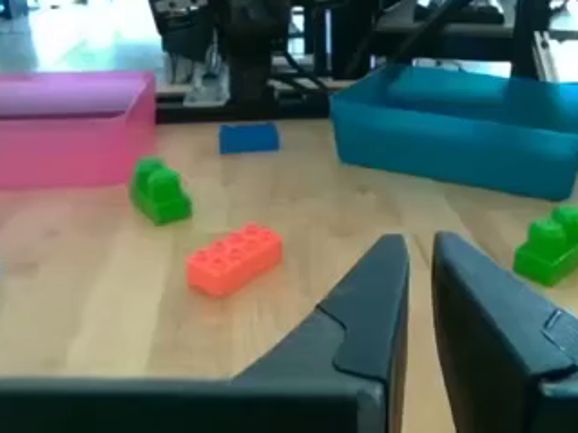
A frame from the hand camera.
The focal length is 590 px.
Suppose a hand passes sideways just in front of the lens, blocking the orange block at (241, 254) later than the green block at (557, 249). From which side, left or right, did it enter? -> Right.
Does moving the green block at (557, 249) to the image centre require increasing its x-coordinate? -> No.
